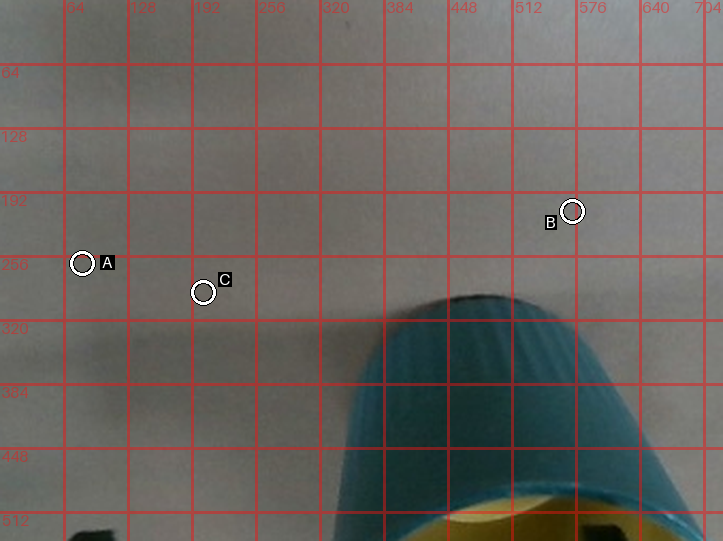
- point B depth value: 21.6 cm
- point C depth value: 22.7 cm
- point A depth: 22.5 cm
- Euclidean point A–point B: 13.2 cm
